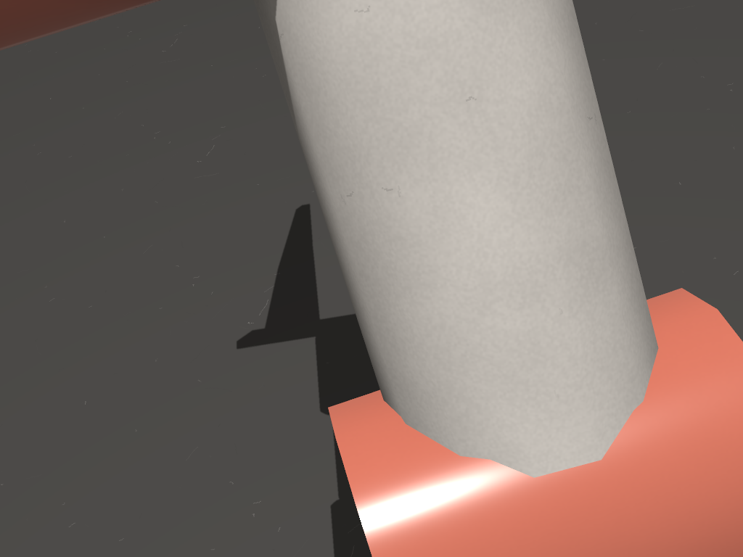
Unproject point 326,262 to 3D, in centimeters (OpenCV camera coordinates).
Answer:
(-2.6, -0.9, 58.7)

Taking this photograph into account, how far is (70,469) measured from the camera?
20.08 inches

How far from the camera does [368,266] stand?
0.17m

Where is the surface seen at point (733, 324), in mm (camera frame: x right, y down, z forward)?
(175, 22, 490)

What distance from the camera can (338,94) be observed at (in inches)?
6.40

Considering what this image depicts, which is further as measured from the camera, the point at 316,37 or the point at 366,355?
the point at 366,355

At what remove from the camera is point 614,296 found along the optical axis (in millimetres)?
172

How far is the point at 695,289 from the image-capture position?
0.51 metres

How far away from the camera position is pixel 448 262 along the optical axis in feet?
0.54

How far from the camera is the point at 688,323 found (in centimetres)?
18.8

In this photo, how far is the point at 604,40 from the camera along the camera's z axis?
2.293ft

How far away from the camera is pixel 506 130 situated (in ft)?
0.52

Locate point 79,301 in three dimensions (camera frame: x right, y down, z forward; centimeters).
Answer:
(-17.5, 1.4, 60.8)

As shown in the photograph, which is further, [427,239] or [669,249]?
[669,249]

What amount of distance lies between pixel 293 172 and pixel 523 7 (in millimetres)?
509

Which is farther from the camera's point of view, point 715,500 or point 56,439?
point 56,439

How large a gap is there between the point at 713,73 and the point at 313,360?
0.32 m

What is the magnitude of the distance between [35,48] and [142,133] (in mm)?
210
